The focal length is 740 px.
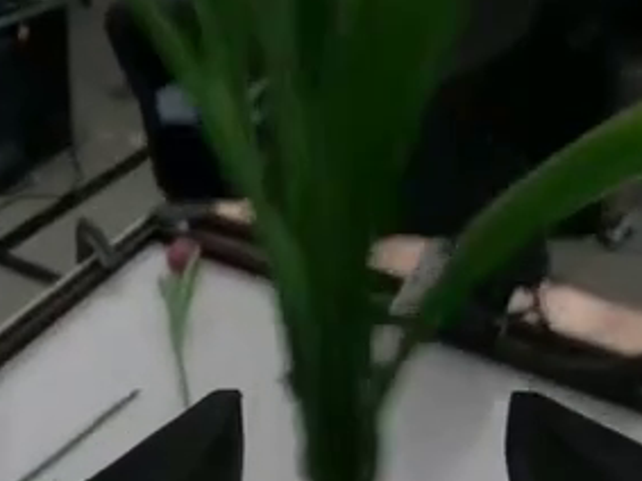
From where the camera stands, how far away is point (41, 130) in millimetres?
2696

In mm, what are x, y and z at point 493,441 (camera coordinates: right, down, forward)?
(153, 179, 642)

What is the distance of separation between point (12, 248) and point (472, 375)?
195.8 cm

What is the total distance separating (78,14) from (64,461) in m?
3.983

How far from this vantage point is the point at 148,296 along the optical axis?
75.3 cm

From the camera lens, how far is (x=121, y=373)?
65.0 cm

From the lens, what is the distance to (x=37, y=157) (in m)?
2.733

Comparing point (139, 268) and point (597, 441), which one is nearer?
point (597, 441)

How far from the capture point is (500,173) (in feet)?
0.483

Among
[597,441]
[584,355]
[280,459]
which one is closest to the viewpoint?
[597,441]

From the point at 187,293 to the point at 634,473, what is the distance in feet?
2.306

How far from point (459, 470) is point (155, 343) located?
30.3 centimetres

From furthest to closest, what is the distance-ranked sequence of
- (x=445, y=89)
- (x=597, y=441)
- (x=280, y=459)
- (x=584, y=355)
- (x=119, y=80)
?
(x=119, y=80)
(x=584, y=355)
(x=280, y=459)
(x=445, y=89)
(x=597, y=441)

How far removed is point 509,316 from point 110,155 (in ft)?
7.918

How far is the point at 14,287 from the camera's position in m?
2.153

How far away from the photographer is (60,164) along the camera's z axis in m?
2.805

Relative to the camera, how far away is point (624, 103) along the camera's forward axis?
145mm

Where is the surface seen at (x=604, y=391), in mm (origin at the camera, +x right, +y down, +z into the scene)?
(279, 149, 714)

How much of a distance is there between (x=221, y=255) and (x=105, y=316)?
0.159 meters

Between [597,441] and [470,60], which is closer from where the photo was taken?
[597,441]

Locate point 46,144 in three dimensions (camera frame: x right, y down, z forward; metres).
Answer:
(-1.021, -0.355, 2.757)

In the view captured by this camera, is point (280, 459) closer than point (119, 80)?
Yes

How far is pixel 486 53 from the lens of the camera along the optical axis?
0.131 meters
